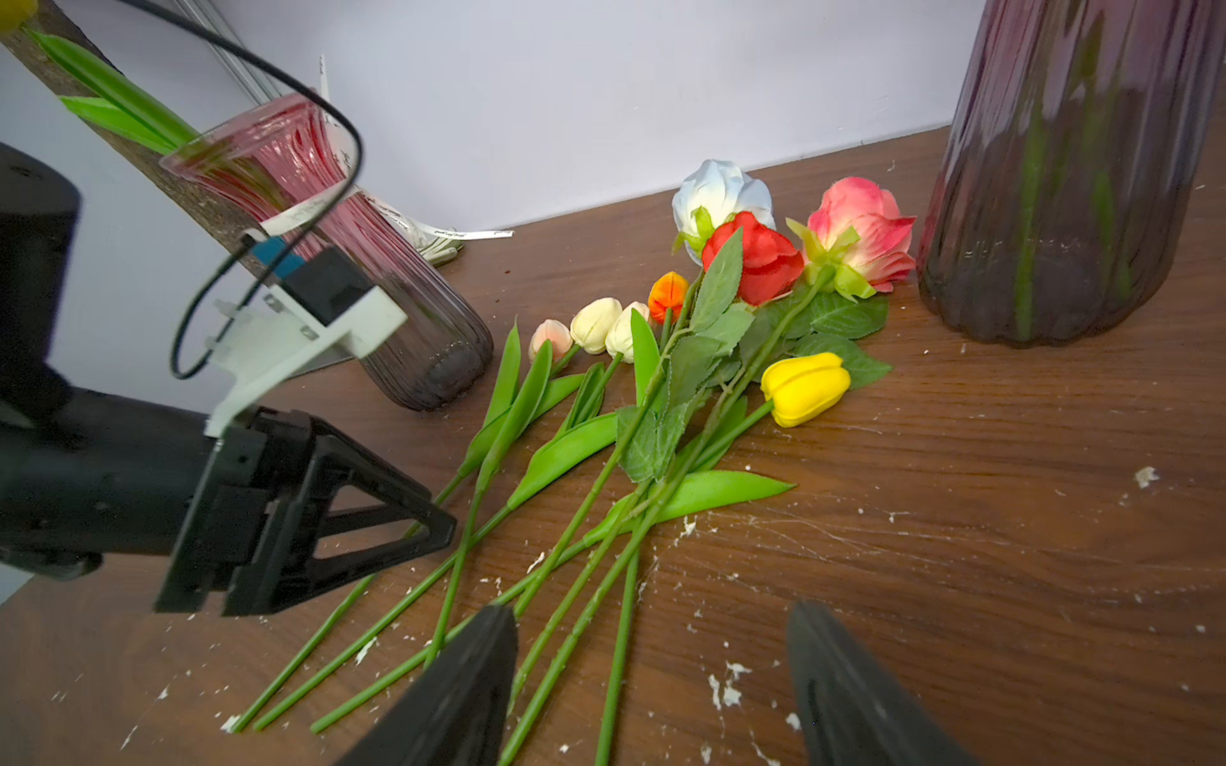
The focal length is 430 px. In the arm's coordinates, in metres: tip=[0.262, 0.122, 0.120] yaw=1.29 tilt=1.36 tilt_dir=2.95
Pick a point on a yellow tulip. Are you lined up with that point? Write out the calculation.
Yellow tulip: at (804, 384)
Going straight down, the gripper lands at: (739, 753)
Error right in the picture ≈ 0.067 m
Error up in the picture ≈ 0.135 m
Picture right, in the arm's axes = (cos(yaw), sin(yaw)) = (cos(1.29), sin(1.29)) = (0.277, 0.961)
Picture up, in the arm's axes = (-sin(yaw), cos(yaw)) = (-0.961, 0.277)
Move = error right × picture right + error up × picture up = 0.067 × (0.277, 0.961) + 0.135 × (-0.961, 0.277) = (-0.111, 0.102) m
Goal = tip + move = (0.262, 0.122) + (-0.111, 0.102) = (0.151, 0.224) m
Length of the move = √((-0.111)² + 0.102²) = 0.151 m
Lined up (within 0.02 m)? 0.151 ≥ 0.02, so no
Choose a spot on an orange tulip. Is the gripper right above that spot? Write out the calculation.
Orange tulip: at (666, 294)
Going straight down, the gripper lands at: (739, 753)
Error right in the picture ≈ 0.000 m
Error up in the picture ≈ 0.252 m
Picture right, in the arm's axes = (cos(yaw), sin(yaw)) = (cos(1.29), sin(1.29)) = (0.277, 0.961)
Picture up, in the arm's axes = (-sin(yaw), cos(yaw)) = (-0.961, 0.277)
Move = error right × picture right + error up × picture up = 0.000 × (0.277, 0.961) + 0.252 × (-0.961, 0.277) = (-0.242, 0.070) m
Goal = tip + move = (0.262, 0.122) + (-0.242, 0.070) = (0.020, 0.192) m
Length of the move = √((-0.242)² + 0.070²) = 0.252 m
Lined up (within 0.02 m)? 0.252 ≥ 0.02, so no
